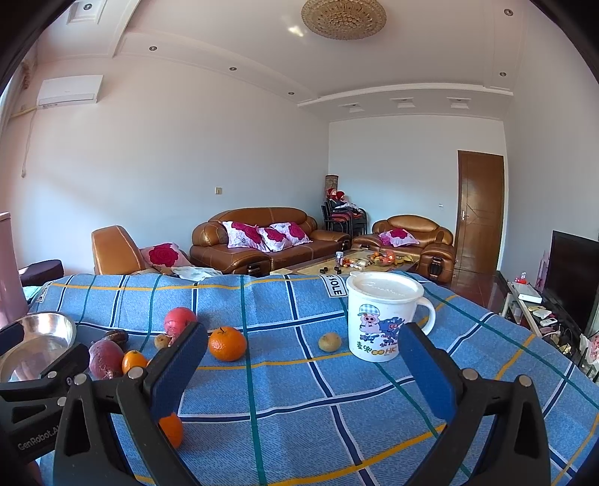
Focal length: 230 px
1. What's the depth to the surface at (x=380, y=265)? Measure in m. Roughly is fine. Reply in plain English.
Estimated at 1.8 m.
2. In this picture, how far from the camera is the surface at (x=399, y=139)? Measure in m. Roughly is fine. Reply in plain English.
Roughly 3.6 m.
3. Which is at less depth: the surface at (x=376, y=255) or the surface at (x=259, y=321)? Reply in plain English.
It's the surface at (x=259, y=321).
